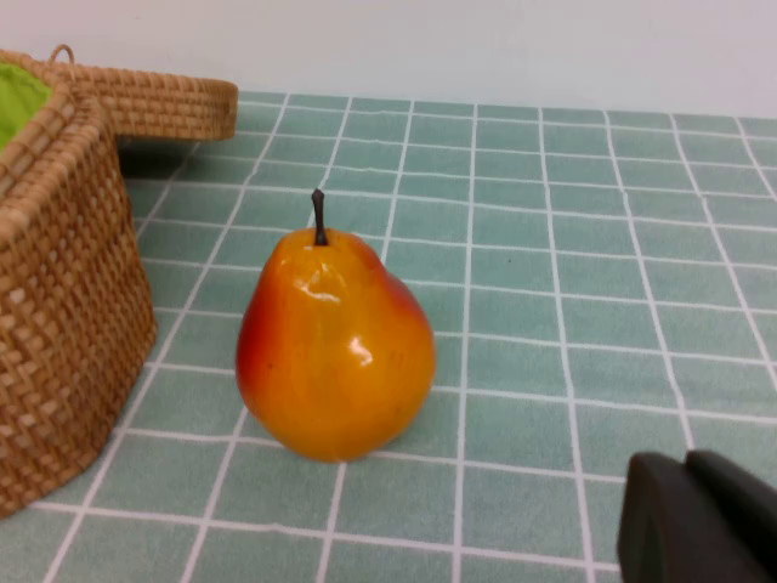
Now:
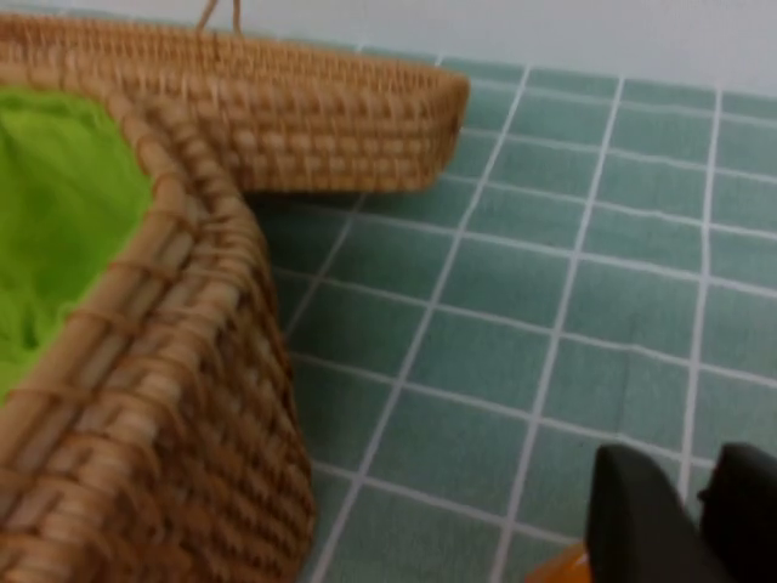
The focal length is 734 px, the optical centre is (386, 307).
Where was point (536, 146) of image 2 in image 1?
[294, 138]
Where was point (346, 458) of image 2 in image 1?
[174, 304]
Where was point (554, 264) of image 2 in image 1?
[305, 198]
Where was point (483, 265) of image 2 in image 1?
[260, 203]
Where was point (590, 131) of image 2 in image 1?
[330, 128]
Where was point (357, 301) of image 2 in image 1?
[177, 228]
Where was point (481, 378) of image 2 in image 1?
[259, 258]
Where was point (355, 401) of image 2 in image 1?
[179, 276]
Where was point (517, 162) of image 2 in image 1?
[282, 148]
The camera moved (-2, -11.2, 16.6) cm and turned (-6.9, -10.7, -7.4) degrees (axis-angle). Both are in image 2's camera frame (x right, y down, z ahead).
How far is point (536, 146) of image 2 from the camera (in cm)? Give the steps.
Match in image 1: (294, 138)
Lens distortion: small
Corrected for the turn = (294, 138) rotated by (6.9, 10.7, 7.4) degrees = (460, 41)
Parallax in y = 41 - 146 = -105 px
Pixels from centre = 41 - 307 = -266 px
Depth = (focal length × move down - pixels from centre × move ahead) / parallax = (734 × (-11.2) - (-266) × 16.6) / (-105) = (-8220.8 - (-4415.6)) / (-105) = -3805.2 / (-105) = 36.2 cm
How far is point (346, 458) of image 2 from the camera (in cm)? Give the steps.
Match in image 1: (174, 304)
Lens distortion: small
Corrected for the turn = (174, 304) rotated by (6.9, 10.7, 7.4) degrees = (323, 199)
Parallax in y = 199 - 458 = -259 px
Pixels from centre = 199 - 307 = -108 px
Depth = (focal length × move down - pixels from centre × move ahead) / parallax = (734 × (-11.2) - (-108) × 16.6) / (-259) = (-8220.8 - (-1792.8)) / (-259) = -6428 / (-259) = 24.8 cm
